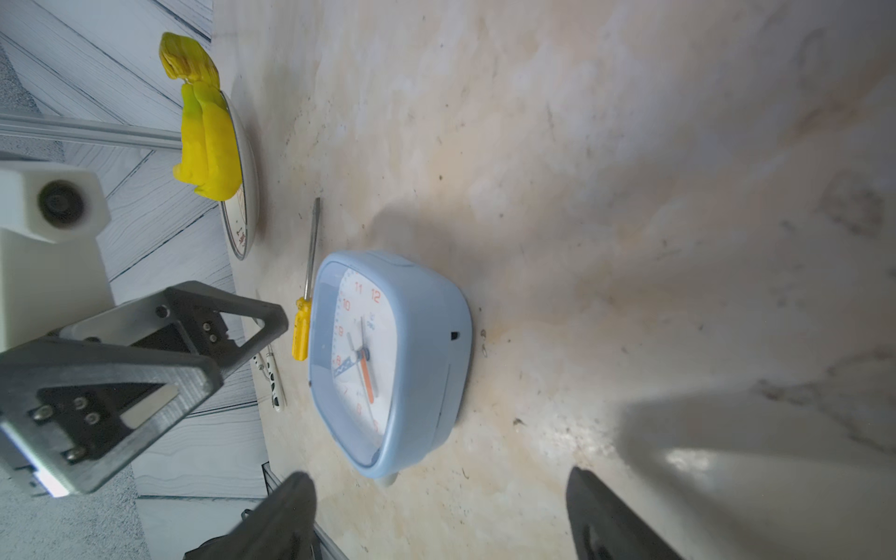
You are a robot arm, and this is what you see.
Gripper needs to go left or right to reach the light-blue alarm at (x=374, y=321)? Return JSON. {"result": "left"}
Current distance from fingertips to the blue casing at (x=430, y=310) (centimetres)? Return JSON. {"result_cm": 5.4}
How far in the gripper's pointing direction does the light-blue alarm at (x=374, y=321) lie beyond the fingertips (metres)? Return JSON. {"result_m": 0.058}
